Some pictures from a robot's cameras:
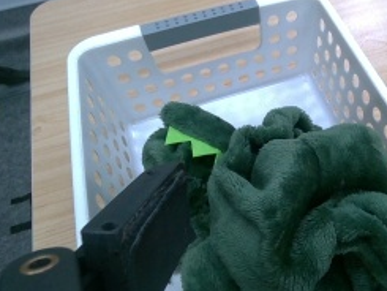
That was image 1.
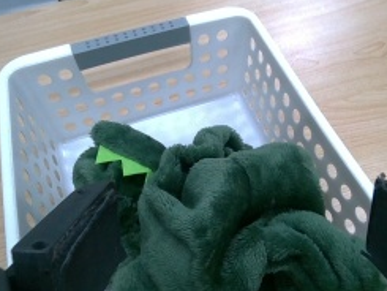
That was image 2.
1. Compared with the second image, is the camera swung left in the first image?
yes
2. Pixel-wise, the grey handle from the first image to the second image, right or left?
left
